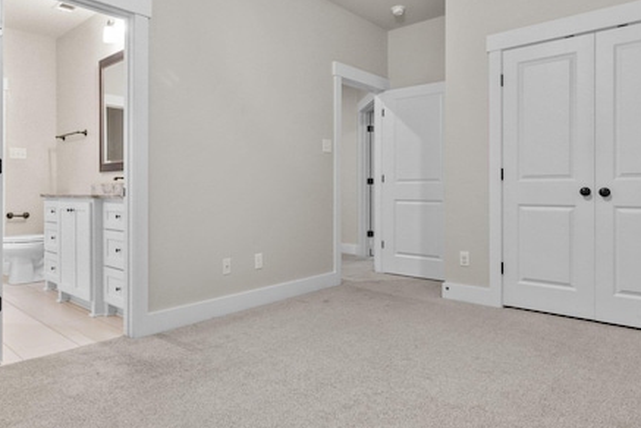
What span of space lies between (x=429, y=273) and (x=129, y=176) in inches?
125

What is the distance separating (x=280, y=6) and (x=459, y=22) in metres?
1.46

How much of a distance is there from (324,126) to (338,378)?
2.54 metres

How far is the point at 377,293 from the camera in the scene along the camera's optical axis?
4.09 metres

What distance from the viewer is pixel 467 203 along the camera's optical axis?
12.6 feet

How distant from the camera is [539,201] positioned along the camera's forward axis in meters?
3.48

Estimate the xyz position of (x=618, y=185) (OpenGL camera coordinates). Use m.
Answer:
(1.95, 0.19, -3.16)

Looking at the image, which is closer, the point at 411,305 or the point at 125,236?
the point at 125,236

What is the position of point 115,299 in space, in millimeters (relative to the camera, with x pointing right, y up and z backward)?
(-1434, -596, -3192)

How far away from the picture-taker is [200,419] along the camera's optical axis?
5.89ft

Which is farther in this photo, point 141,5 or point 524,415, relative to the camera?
point 141,5

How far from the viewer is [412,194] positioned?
4862 mm

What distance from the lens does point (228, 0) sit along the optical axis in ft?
10.8

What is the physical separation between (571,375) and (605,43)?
2203 millimetres

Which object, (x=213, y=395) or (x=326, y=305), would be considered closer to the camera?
(x=213, y=395)

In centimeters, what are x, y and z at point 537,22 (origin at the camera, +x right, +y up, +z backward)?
(157, 139, -343)

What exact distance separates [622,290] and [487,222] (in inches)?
38.2

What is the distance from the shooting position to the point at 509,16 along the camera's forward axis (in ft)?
11.6

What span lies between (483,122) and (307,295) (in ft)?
6.58

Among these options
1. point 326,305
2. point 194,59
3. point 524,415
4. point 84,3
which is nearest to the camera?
point 524,415

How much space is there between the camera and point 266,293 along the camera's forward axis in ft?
12.0

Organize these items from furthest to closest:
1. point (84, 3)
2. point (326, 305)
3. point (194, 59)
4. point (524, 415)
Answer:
point (326, 305) → point (194, 59) → point (84, 3) → point (524, 415)

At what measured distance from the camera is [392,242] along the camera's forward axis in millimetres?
5091
